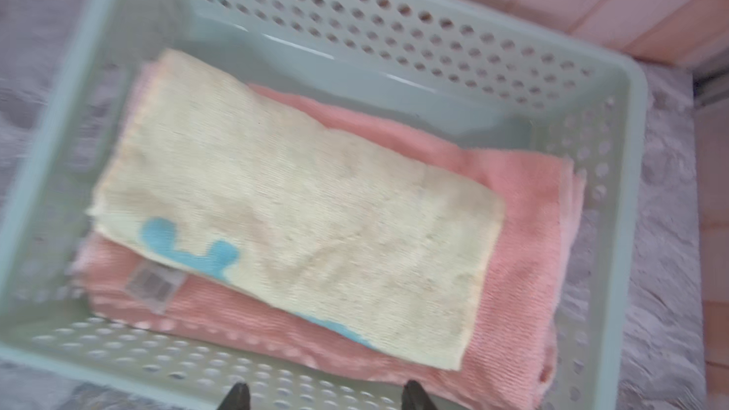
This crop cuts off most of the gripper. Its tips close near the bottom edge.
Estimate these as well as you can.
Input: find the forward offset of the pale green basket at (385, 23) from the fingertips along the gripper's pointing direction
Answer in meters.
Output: 0.201 m
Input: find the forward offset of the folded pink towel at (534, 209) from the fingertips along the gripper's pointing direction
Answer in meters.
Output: 0.131 m
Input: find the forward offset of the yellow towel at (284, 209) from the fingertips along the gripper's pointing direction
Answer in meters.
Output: 0.139 m
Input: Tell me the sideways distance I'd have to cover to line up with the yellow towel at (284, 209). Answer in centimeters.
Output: left: 2.7 cm
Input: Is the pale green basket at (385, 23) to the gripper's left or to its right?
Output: right
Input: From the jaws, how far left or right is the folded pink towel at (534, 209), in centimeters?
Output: right: 13.8 cm
